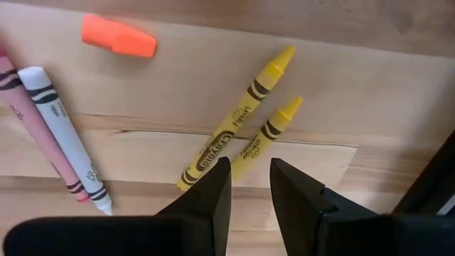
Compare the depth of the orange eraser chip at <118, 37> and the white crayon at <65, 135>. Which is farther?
The white crayon is the farther one.
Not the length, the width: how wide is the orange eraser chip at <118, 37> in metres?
Around 0.011 m, I'd say.
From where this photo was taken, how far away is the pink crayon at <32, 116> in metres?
0.098 m, roughly.
